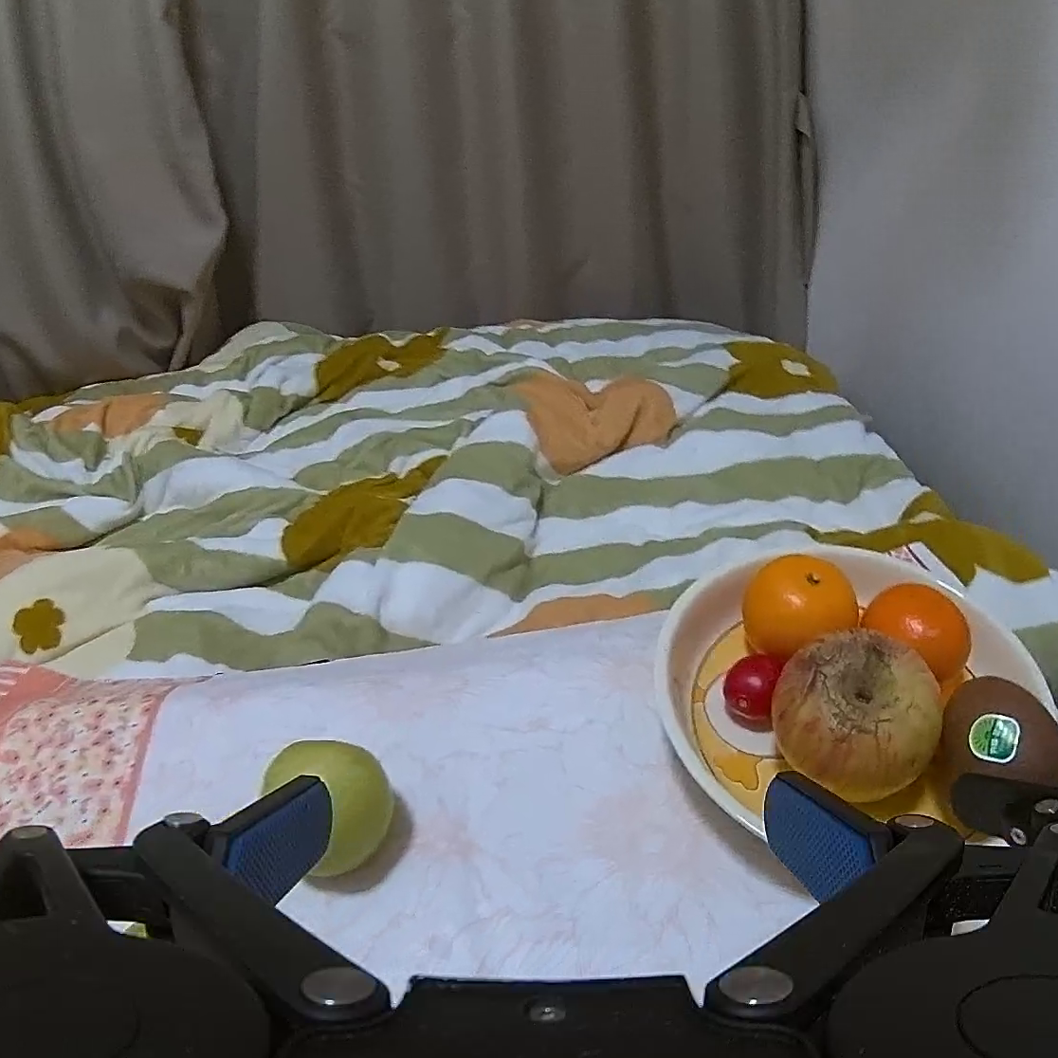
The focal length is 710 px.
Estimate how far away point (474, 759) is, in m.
0.32
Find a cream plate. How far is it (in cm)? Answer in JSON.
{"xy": [676, 645], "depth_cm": 32.5}
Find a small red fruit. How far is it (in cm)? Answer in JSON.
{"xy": [753, 686], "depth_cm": 30.8}
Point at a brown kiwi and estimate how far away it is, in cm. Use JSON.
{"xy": [1002, 735], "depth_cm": 23.2}
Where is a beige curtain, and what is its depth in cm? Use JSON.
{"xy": [283, 170], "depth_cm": 102.6}
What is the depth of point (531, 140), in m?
1.09
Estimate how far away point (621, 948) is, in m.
0.25
